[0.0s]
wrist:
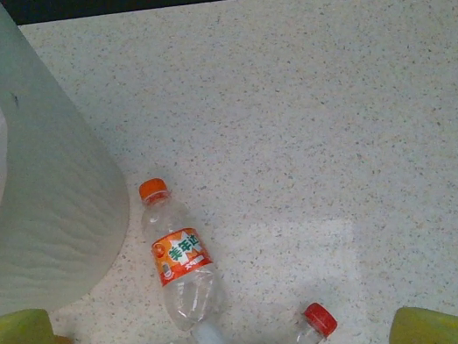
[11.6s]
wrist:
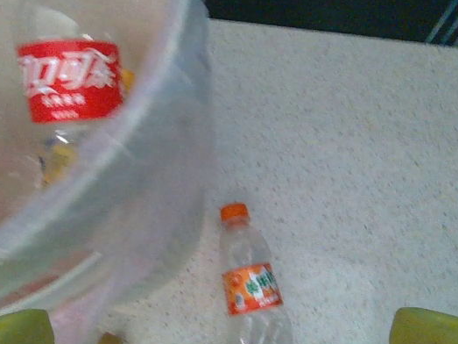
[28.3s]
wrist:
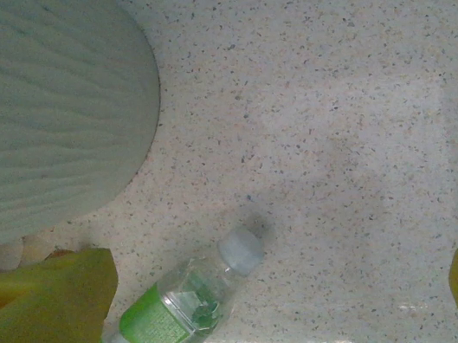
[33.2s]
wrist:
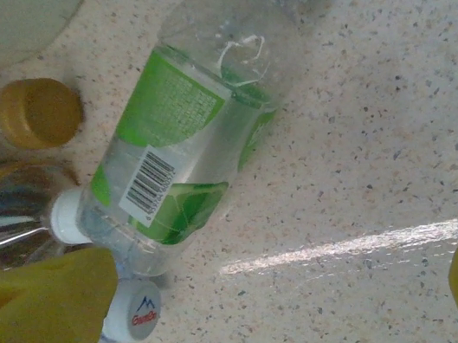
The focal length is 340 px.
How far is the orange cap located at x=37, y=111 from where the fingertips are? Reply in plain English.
Distance is 164 mm.
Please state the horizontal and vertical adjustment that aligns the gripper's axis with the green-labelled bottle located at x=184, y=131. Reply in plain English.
Move 38 mm left and 16 mm up.
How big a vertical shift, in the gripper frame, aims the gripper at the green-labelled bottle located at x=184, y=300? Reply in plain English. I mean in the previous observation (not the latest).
A correction of 130 mm down.
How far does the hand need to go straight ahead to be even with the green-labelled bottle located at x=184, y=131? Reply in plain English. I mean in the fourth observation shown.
52 mm or so.
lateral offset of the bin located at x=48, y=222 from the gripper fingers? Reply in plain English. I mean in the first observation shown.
Probably 115 mm left.
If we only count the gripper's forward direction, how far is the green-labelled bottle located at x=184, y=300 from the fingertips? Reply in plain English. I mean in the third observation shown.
Around 90 mm to go.
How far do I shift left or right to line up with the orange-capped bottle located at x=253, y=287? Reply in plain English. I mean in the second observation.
I'd say 34 mm right.
